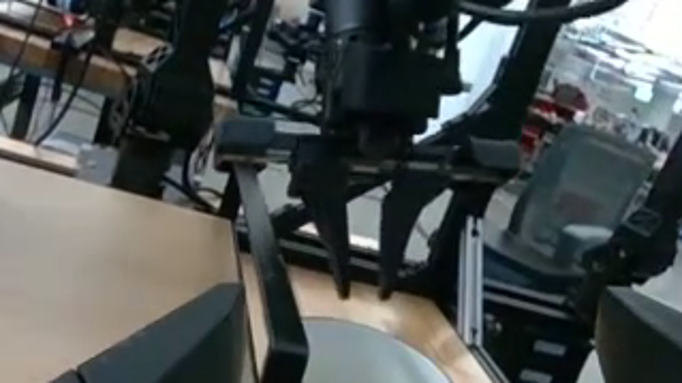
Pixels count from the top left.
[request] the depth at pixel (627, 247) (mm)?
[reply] Roughly 809 mm from the viewpoint.
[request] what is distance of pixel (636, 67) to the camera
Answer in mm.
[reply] Close to 4301 mm.
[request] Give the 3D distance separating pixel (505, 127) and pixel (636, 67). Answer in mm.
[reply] Best guess: 3967 mm.
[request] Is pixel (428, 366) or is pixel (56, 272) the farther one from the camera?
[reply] My answer is pixel (428, 366).
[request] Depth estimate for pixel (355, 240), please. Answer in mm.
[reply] Depth: 890 mm.
